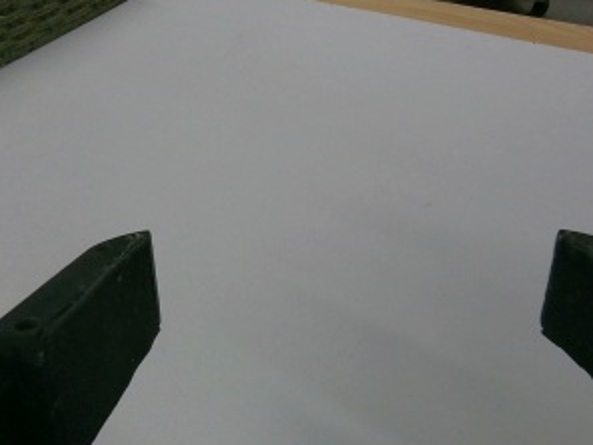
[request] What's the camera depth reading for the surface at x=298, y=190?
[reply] approximately 0.271 m
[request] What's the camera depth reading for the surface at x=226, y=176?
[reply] approximately 0.285 m
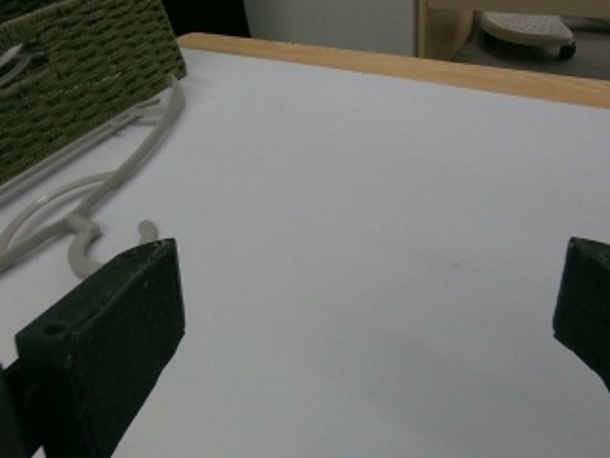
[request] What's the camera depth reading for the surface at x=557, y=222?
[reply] approximately 0.264 m
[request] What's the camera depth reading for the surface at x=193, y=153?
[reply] approximately 0.400 m
